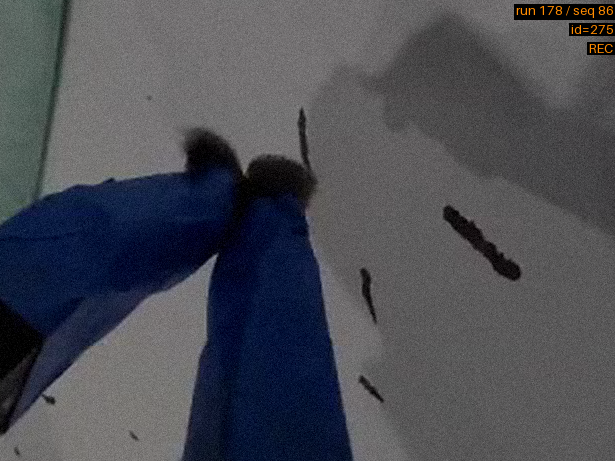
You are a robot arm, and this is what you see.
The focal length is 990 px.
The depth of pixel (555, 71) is 122 mm.
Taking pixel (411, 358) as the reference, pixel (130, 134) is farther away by 50 mm.
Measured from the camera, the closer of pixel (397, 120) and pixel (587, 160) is pixel (587, 160).
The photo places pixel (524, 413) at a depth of 134 mm.
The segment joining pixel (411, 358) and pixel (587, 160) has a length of 42 mm.
